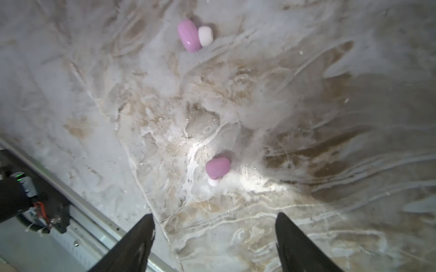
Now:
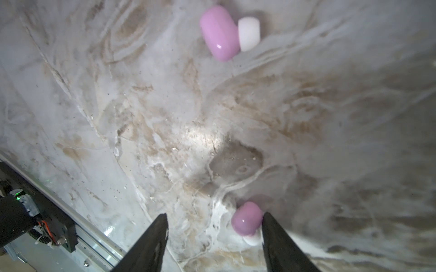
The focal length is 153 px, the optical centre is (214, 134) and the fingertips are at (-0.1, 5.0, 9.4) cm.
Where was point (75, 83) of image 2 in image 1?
[88, 73]
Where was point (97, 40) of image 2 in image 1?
[109, 40]
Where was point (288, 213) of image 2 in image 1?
[238, 160]
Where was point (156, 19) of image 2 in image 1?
[151, 27]
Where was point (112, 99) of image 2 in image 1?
[116, 83]
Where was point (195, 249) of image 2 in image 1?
[174, 206]
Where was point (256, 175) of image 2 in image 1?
[216, 132]
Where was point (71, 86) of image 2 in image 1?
[85, 75]
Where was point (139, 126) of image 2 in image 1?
[135, 103]
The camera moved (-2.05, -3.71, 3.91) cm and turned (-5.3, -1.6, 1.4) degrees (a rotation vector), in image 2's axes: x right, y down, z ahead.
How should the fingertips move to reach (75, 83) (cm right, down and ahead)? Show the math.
Same point in image 1: (88, 73)
Lens distortion: small
Without the rotation = (88, 73) rotated by (5.3, 1.6, -1.4) degrees = (88, 61)
Parallax in y = 61 - 83 = -22 px
Pixels from centre = 61 - 134 = -73 px
Depth = (focal length × move down - pixels from centre × move ahead) / parallax = (153 × (-3.71) - (-73) × 3.91) / (-22) = (-567.63 - (-285.43)) / (-22) = -282.2 / (-22) = 12.8 cm
Right of the camera ≈ -11.8 cm
Down from the camera ≈ -4.0 cm
From the fingertips = (right, down, depth) - fingertips = (-11.8, -4.0, 12.8) - (-0.1, 5.0, 9.4) = (-11.7, -9.0, 3.4) cm
Between the fingers? no
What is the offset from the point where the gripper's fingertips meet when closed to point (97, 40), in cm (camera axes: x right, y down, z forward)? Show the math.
Same point in image 1: (109, 40)
Lens distortion: small, but non-square pixels can throw off triangulation
Depth ≈ 10.9 cm
Right of the camera ≈ -8.4 cm
Down from the camera ≈ -6.3 cm
From the fingertips = (right, down, depth) - fingertips = (-8.4, -6.3, 10.9) - (-0.1, 5.0, 9.4) = (-8.3, -11.3, 1.5) cm
Between the fingers? no
